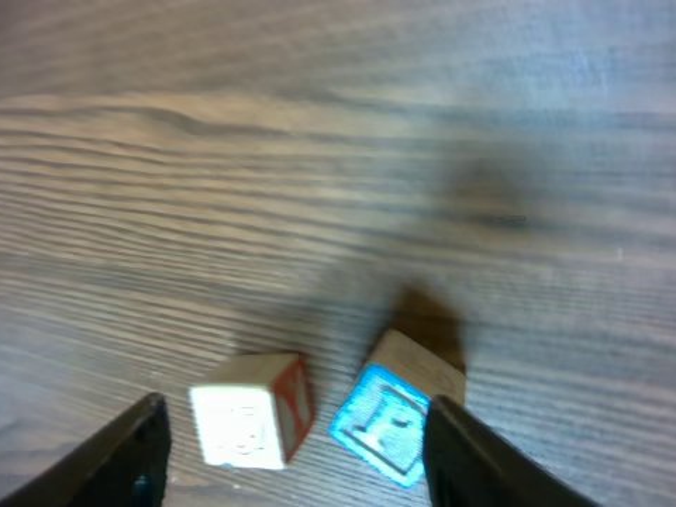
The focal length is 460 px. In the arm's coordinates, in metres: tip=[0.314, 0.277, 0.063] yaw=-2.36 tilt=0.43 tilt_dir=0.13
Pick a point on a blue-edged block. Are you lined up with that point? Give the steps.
Blue-edged block: at (380, 416)
Where the gripper would land: (365, 318)
Error right in the image ≈ 0.011 m
Error up in the image ≈ -0.018 m
Image right, in the arm's axes = (cos(yaw), sin(yaw)) = (cos(-2.36), sin(-2.36)) = (-0.710, -0.704)
Image up, in the arm's axes = (-sin(yaw), cos(yaw)) = (0.704, -0.710)
Move = error right × image right + error up × image up = 0.011 × (-0.710, -0.704) + (-0.018) × (0.704, -0.710) = (-0.020, 0.005) m
Target = tip + move = (0.314, 0.277) + (-0.020, 0.005) = (0.294, 0.282) m
Length of the move = √((-0.020)² + 0.005²) = 0.021 m
Lined up (within 0.02 m)? 0.021 ≥ 0.02, so no
